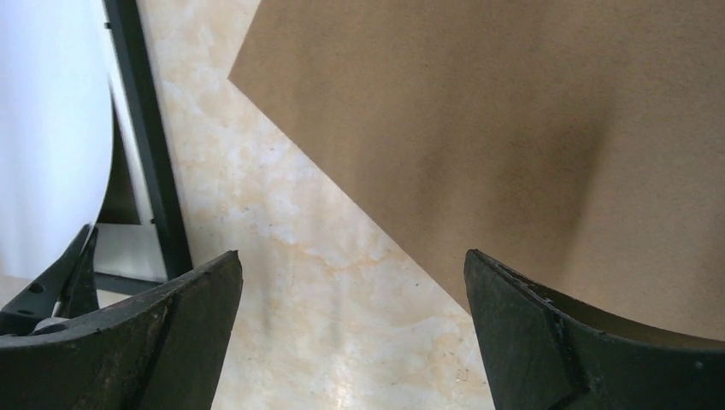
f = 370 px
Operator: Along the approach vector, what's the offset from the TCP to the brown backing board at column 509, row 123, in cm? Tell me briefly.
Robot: Around 5 centimetres to go.
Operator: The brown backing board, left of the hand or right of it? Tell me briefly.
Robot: Right!
